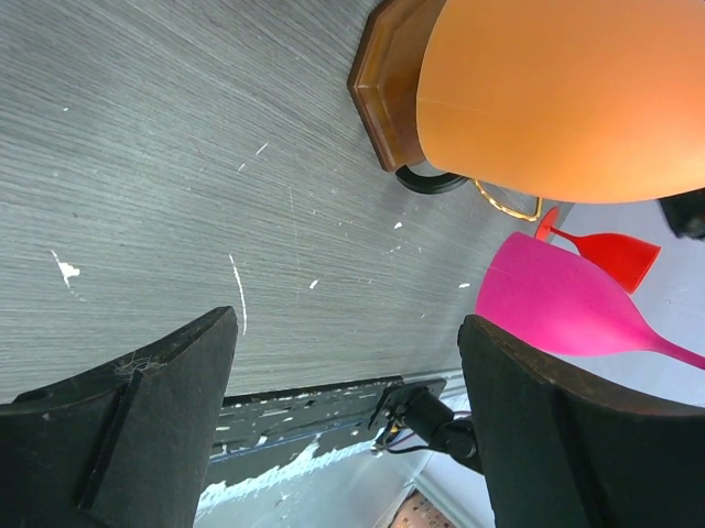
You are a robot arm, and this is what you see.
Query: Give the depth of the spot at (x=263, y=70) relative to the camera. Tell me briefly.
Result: The spot at (x=263, y=70) sits about 9.7 inches away.
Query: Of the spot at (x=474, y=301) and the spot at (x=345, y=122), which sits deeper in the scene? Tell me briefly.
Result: I'd go with the spot at (x=474, y=301).
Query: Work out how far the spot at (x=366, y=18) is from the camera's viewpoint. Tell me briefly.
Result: It's 10.9 inches away.
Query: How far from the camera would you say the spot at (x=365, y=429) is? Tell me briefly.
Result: Approximately 23.7 inches.
